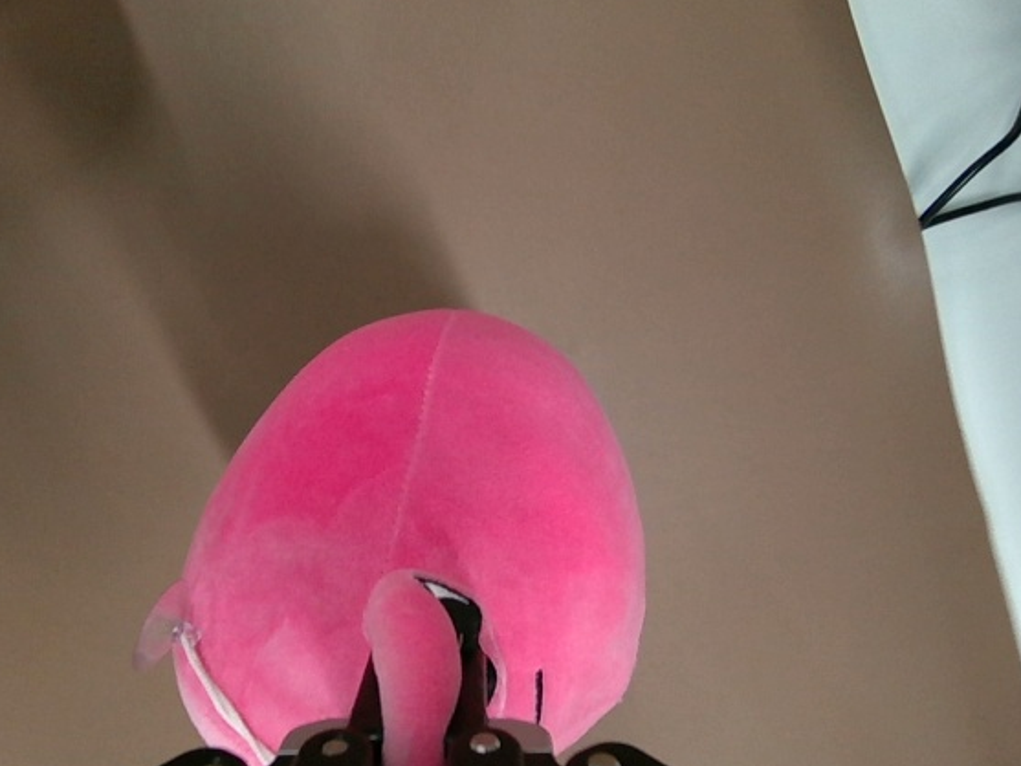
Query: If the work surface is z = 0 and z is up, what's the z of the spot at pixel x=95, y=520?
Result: 0.0 cm
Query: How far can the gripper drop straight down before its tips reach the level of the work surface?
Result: 29.5 cm
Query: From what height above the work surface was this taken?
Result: 44.4 cm
